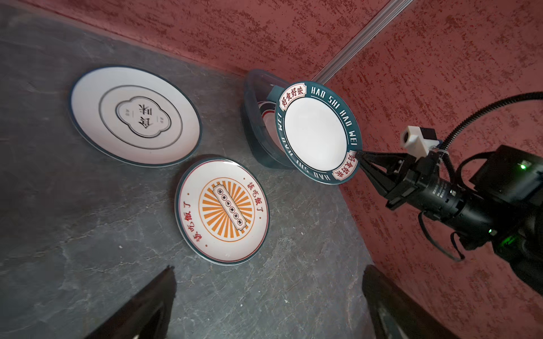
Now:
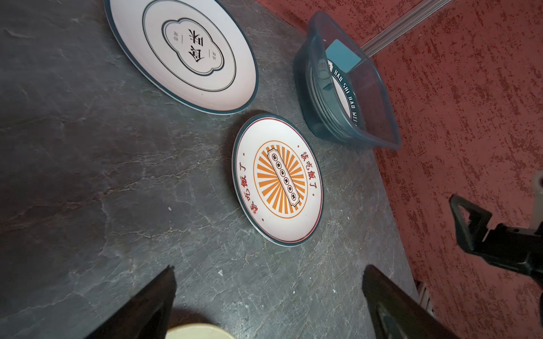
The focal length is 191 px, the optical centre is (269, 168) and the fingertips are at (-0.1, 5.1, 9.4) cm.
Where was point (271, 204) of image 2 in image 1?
[216, 231]
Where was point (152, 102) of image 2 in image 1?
[107, 166]
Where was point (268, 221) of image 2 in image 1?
[212, 246]
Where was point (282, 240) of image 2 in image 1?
[226, 260]
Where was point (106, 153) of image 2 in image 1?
[68, 212]
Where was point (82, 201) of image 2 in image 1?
[47, 250]
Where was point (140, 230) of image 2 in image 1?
[94, 266]
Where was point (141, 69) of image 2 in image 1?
[95, 145]
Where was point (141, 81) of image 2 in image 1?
[97, 152]
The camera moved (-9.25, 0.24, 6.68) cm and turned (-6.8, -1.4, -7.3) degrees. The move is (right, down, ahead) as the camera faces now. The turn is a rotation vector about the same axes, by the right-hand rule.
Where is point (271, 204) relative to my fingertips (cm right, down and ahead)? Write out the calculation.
Match in image 1: (216, 231)
Lens distortion: small
Without the rotation = (216, 231) rotated by (6.8, 1.4, 7.3) degrees = (217, 200)
Parallax in x = 217 - 271 = -54 px
Pixels from centre = 217 - 269 = -52 px
Depth = (focal length * move right - pixels from centre * move ahead) / parallax = (191 * (-9.25) - (-52) * 6.68) / (-54) = (-1766.75 - (-347.36)) / (-54) = -1419.39 / (-54) = 26.3 cm
Right of the camera: about 0.3 cm
Down from the camera: about 4.6 cm
From the fingertips = (right, down, depth) - fingertips = (0.3, 4.6, 26.3) - (-0.1, 5.1, 9.4) = (0.4, -0.5, 16.9) cm
Between the fingers? no
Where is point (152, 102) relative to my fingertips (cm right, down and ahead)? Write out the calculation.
Match in image 1: (107, 166)
Lens distortion: small
Without the rotation = (107, 166) rotated by (6.8, 1.4, 7.3) degrees = (116, 123)
Parallax in x = 116 - 152 = -36 px
Pixels from centre = 116 - 269 = -153 px
Depth = (focal length * move right - pixels from centre * move ahead) / parallax = (191 * (-9.25) - (-153) * 6.68) / (-36) = (-1766.75 - (-1022.04)) / (-36) = -744.71 / (-36) = 20.7 cm
Right of the camera: about -12.6 cm
Down from the camera: about -6.7 cm
From the fingertips = (right, down, depth) - fingertips = (-12.6, -6.7, 20.7) - (-0.1, 5.1, 9.4) = (-12.5, -11.8, 11.3) cm
Between the fingers? no
